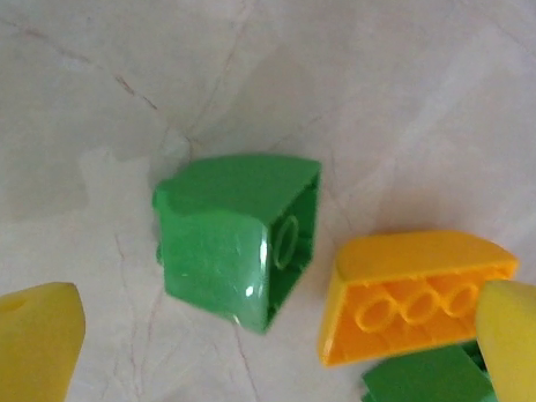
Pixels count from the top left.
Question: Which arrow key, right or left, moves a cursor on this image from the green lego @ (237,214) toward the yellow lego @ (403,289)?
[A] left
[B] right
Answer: B

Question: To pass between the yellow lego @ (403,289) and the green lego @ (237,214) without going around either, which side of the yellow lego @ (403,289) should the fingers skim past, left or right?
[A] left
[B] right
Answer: A

